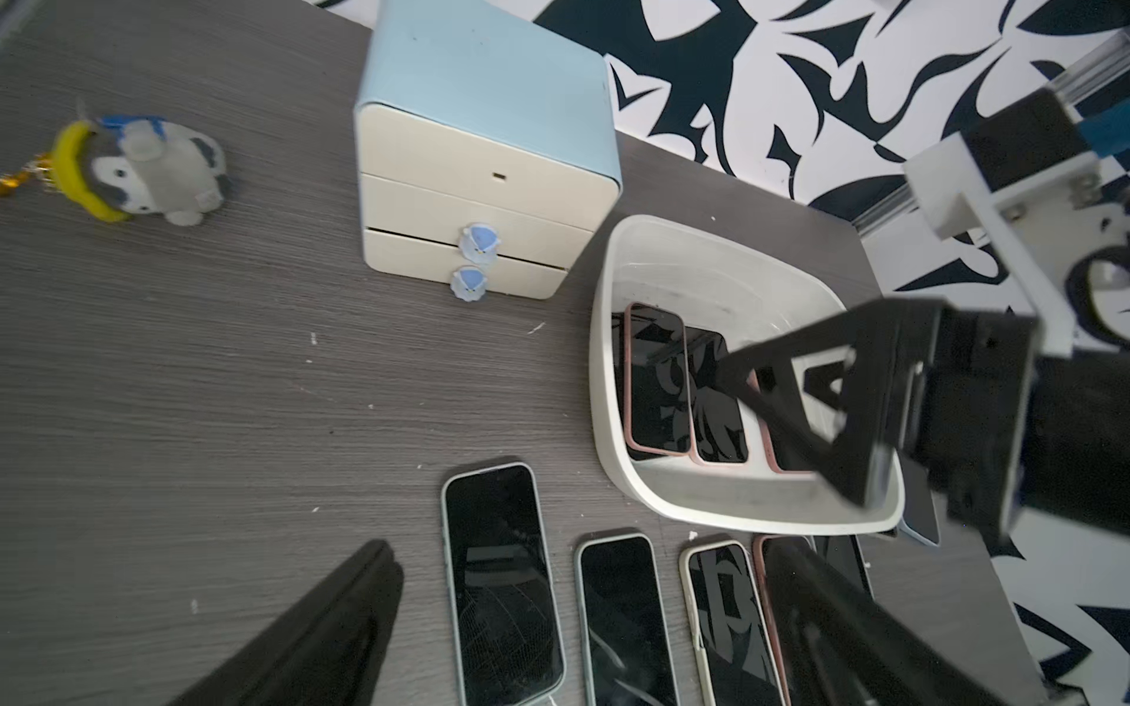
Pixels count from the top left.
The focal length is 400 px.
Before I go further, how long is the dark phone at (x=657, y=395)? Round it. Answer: The span of the dark phone at (x=657, y=395) along its longest direction is 15 centimetres.
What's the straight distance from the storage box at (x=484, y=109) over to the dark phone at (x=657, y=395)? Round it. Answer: In the real scene, the storage box at (x=484, y=109) and the dark phone at (x=657, y=395) are separated by 28 centimetres, point to point.
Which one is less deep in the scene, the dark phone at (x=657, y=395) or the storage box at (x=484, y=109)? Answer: Between the dark phone at (x=657, y=395) and the storage box at (x=484, y=109), the one that comes first in depth is the storage box.
